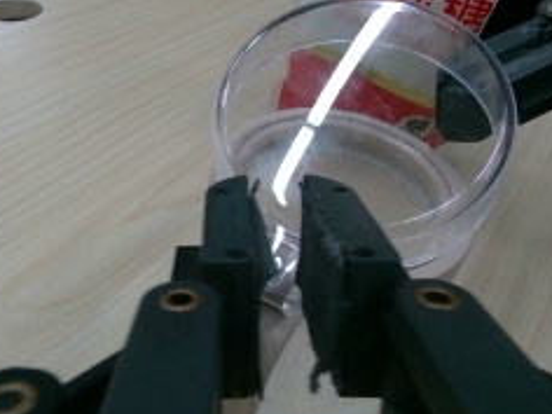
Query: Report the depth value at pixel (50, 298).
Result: Roughly 21.6 centimeters from the viewpoint.
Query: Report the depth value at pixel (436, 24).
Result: Roughly 15.0 centimeters from the viewpoint.
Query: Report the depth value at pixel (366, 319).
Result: Roughly 7.8 centimeters from the viewpoint.
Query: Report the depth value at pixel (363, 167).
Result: Roughly 15.2 centimeters from the viewpoint.
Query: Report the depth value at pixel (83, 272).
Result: Roughly 22.7 centimeters from the viewpoint.
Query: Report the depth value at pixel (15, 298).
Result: Roughly 21.3 centimeters from the viewpoint.
